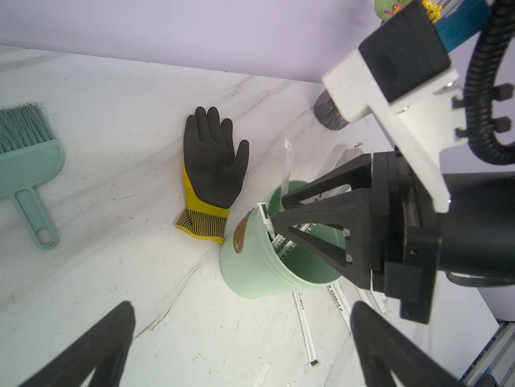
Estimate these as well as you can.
Question: Before approaching the green hand brush, how far must I move horizontally and vertically to be lined up? Reply in plain English.
Answer: In its own frame, the gripper should go toward the green hand brush by 30.5 cm left and 0.5 cm up.

Question: The black-and-yellow glove on the left side of the tool? (Y/N)
Answer: Y.

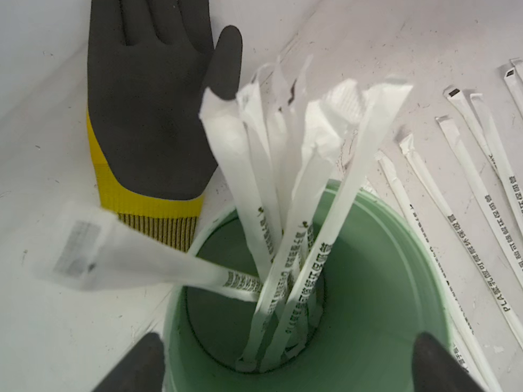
Question: Before approaching the black-and-yellow glove, how far must I move horizontally and vertically to be lined up? Reply in plain English.
Answer: In its own frame, the gripper should go toward the black-and-yellow glove by 10.3 cm left and 2.0 cm up.

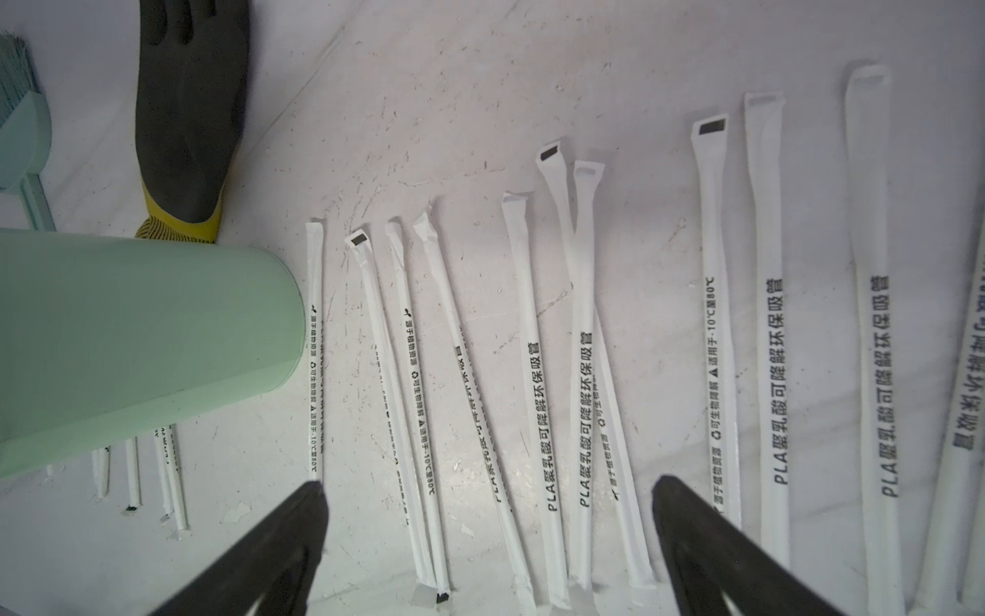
Question: Before approaching the mint-green cup, how far must I move horizontally and vertically to be lined up? Reply in plain English.
Answer: In its own frame, the gripper should go toward the mint-green cup by 16.2 cm left and 0.2 cm up.

